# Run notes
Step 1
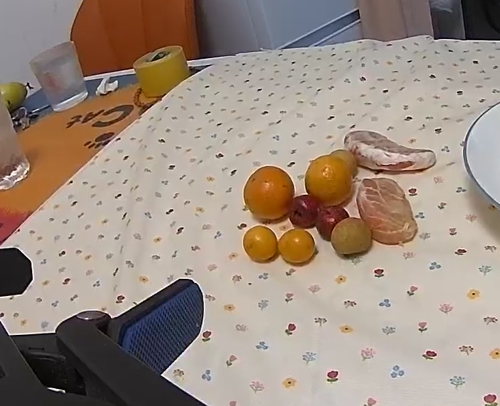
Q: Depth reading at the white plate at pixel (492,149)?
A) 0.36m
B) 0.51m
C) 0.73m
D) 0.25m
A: A)
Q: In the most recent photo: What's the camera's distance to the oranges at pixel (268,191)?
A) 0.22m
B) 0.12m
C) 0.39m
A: C)
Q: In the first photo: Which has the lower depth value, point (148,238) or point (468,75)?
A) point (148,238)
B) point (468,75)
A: A)
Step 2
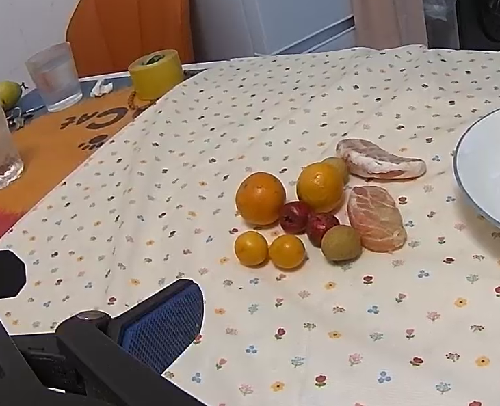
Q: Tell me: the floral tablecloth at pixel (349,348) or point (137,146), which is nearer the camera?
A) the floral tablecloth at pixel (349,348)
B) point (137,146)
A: A)
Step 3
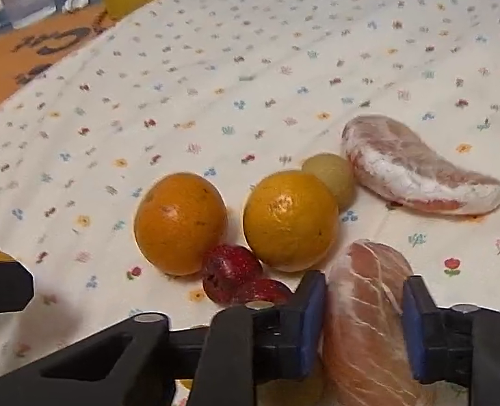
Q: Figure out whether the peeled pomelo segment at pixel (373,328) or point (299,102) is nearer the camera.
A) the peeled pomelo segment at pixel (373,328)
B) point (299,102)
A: A)
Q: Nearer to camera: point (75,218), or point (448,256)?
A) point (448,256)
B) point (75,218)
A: A)
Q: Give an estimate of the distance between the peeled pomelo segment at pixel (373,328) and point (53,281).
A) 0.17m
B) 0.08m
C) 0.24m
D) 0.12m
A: A)
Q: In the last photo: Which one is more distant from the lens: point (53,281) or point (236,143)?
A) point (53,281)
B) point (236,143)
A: B)
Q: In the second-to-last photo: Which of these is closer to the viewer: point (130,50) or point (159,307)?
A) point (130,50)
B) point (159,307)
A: B)
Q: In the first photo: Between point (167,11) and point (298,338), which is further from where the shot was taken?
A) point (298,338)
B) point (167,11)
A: B)
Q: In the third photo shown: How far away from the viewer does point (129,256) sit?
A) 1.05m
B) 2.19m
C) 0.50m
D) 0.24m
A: D)
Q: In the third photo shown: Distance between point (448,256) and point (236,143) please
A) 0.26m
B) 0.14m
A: B)
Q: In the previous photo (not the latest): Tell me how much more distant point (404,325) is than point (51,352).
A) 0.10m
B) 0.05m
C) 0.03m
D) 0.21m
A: D)
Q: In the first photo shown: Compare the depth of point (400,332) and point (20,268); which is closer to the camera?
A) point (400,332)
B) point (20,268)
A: B)
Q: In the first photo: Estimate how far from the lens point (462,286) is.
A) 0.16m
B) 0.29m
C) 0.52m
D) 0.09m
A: B)
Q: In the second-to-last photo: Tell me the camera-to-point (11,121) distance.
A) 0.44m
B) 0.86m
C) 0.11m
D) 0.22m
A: B)
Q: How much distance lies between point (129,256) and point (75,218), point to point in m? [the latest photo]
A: 0.05m
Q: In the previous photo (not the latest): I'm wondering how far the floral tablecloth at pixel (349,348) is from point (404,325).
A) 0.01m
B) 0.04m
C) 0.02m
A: B)
